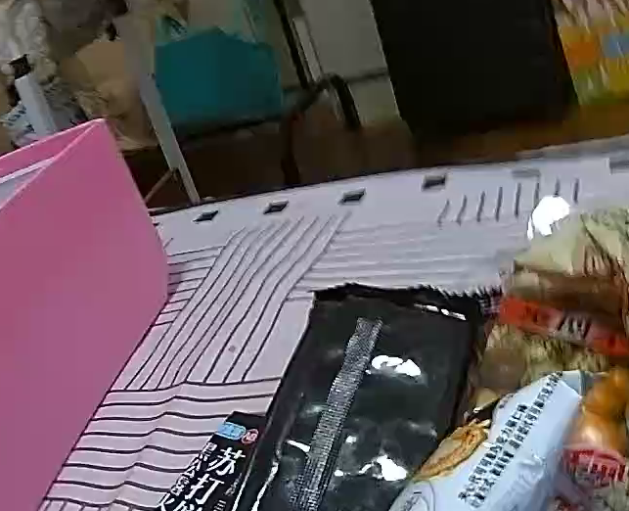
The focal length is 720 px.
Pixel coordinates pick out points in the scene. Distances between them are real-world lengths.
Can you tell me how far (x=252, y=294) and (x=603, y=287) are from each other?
0.663ft

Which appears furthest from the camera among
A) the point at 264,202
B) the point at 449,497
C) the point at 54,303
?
the point at 264,202

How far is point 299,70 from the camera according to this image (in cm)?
159.6

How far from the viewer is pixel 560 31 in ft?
4.906

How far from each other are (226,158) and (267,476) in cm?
142.8

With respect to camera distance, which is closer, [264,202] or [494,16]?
[264,202]

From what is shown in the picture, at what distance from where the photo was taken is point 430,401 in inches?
7.57

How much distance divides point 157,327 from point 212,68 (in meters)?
1.190

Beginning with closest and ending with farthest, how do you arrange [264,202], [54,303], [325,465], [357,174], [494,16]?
1. [325,465]
2. [54,303]
3. [264,202]
4. [494,16]
5. [357,174]

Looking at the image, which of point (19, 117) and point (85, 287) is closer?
point (85, 287)

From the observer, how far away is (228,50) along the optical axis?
151.2 cm

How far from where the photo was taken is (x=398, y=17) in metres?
1.461

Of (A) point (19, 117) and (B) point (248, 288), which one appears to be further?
(A) point (19, 117)

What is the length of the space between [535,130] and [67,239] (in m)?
1.330

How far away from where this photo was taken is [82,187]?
36.2 centimetres

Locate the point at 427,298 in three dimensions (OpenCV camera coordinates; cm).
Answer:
(3.4, 1.3, 22.0)

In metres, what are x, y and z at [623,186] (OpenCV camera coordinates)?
(0.157, -0.039, 0.353)

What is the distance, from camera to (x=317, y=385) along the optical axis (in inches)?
8.29

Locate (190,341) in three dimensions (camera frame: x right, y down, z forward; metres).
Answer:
(-0.064, 0.042, 0.369)

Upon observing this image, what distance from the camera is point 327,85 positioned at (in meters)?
1.736

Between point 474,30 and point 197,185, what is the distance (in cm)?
64.9

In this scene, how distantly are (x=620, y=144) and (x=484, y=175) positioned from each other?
3.35 inches

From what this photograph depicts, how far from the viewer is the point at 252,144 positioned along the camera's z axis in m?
1.582
